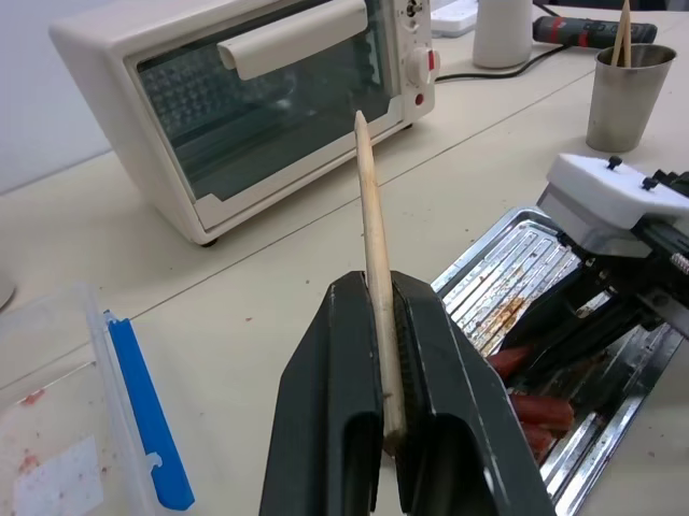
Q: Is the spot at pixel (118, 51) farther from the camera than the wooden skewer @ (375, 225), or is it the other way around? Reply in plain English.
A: Of the spot at pixel (118, 51) and the wooden skewer @ (375, 225), the camera is farther from the spot at pixel (118, 51).
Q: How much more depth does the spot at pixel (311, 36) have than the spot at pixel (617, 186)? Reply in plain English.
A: The spot at pixel (311, 36) is more remote from the camera than the spot at pixel (617, 186) by 15.0 centimetres.
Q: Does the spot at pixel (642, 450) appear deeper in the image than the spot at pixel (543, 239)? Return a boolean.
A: false
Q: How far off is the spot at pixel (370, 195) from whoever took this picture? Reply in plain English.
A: From the viewpoint of this photo, the spot at pixel (370, 195) is 12.1 centimetres away.
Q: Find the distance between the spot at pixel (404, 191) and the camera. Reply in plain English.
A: The spot at pixel (404, 191) appears at a camera distance of 43.3 centimetres.
